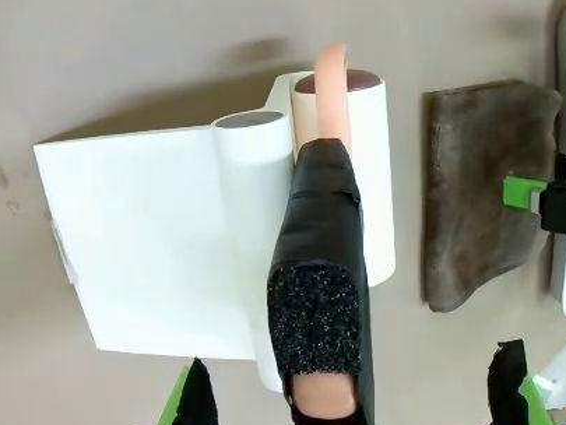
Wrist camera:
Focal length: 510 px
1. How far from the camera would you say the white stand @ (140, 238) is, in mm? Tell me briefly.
Roughly 198 mm.
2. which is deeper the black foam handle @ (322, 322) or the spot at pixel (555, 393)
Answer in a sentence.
I'd go with the spot at pixel (555, 393).
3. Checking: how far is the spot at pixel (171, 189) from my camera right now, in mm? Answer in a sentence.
I'd estimate 185 mm.
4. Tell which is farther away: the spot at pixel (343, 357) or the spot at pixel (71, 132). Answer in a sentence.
The spot at pixel (71, 132) is more distant.
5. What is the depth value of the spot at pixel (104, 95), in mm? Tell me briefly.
207 mm.
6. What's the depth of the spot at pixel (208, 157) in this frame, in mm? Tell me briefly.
Depth: 176 mm.
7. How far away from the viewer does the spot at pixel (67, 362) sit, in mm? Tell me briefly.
227 mm.
